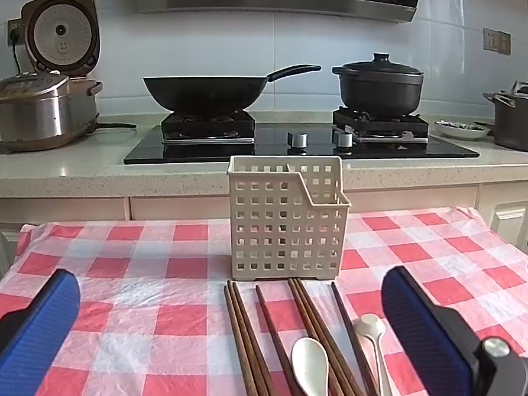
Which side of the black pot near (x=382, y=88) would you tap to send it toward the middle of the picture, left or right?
Right.
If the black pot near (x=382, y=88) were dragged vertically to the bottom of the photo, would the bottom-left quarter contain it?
No.
